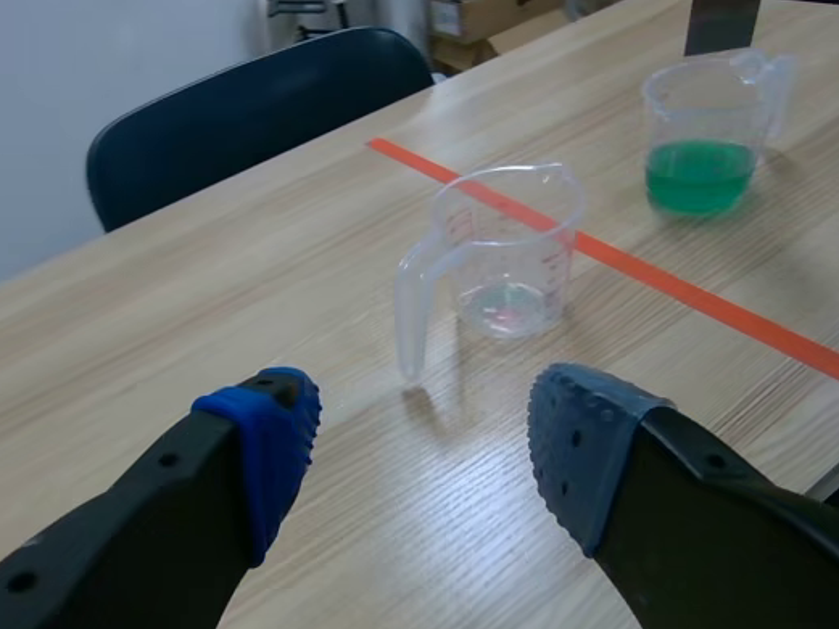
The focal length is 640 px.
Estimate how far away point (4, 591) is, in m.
0.071
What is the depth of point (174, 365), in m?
0.468
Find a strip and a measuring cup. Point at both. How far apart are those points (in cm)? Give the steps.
Strip: at (831, 364), depth ≈ 36.0 cm
Measuring cup: at (506, 267), depth ≈ 37.1 cm
Offset across the image ≈ 19.4 cm
Depth offset = 37.1 − 36.0 = 1.1 cm
Total distance = √(offset across the image² + depth offset²) = √(19.4² + 1.1²) = 19.4 cm
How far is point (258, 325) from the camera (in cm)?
48.4
